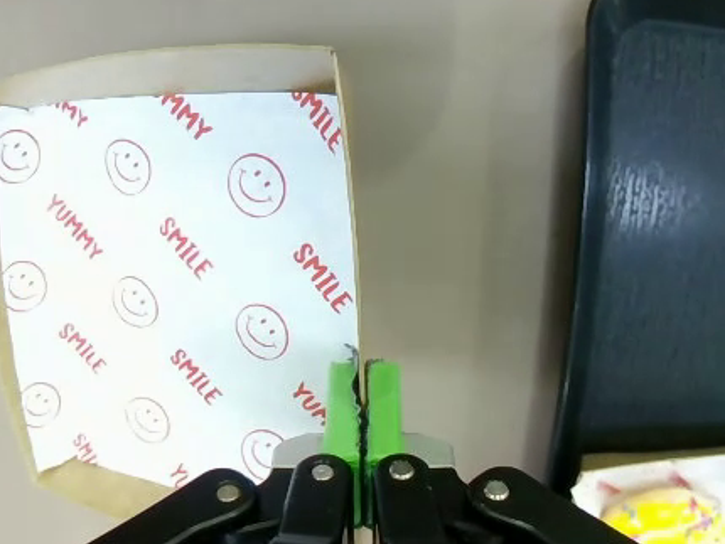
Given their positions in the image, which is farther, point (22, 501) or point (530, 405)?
point (22, 501)

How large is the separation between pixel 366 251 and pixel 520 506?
0.677ft

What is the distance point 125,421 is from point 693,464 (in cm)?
25.9

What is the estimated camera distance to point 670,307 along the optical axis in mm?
275

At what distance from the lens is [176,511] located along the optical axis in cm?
9.2

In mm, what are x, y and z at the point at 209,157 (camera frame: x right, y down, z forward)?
(-39, -29, 149)

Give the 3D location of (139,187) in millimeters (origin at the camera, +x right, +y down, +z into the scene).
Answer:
(-59, -22, 154)

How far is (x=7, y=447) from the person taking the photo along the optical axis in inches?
14.20

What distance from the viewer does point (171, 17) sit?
0.278m

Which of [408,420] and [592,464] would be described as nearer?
[592,464]

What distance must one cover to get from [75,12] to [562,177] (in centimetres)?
26.6

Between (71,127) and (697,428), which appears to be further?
(697,428)

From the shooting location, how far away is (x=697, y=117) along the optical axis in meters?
0.252

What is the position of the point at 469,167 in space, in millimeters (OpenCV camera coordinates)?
(50, -48, 277)

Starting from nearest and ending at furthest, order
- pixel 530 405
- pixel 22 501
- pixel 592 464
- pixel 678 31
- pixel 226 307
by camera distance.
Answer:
pixel 226 307 < pixel 678 31 < pixel 592 464 < pixel 530 405 < pixel 22 501

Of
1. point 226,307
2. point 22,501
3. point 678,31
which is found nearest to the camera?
point 226,307

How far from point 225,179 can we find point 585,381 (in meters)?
0.217

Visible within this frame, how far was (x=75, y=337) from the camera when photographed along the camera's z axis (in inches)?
6.72

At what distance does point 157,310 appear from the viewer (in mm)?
161

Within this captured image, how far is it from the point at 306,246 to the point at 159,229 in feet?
0.132

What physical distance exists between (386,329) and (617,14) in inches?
7.30

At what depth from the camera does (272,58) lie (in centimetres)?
13.4

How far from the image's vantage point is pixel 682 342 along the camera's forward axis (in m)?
0.278
